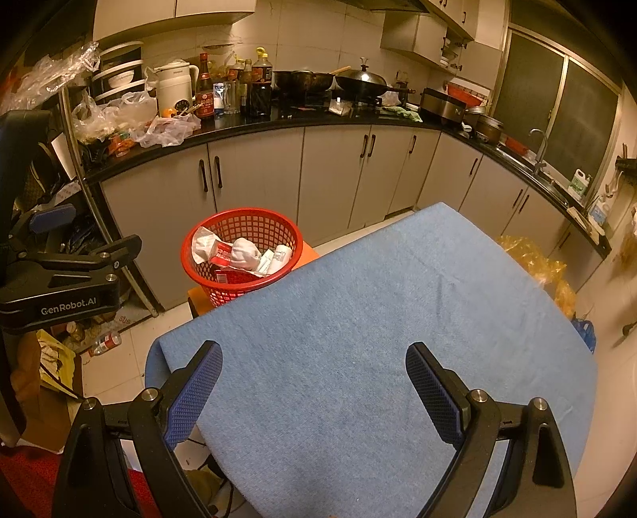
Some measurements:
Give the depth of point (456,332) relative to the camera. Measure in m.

0.322 m or so.

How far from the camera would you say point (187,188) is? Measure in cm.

It's about 74.0 cm away.

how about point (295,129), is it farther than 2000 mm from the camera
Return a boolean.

False

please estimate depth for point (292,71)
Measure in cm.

It's about 79.7 cm away.

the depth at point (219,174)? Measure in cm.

It's about 77.2 cm away.

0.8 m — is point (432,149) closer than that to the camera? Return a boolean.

False

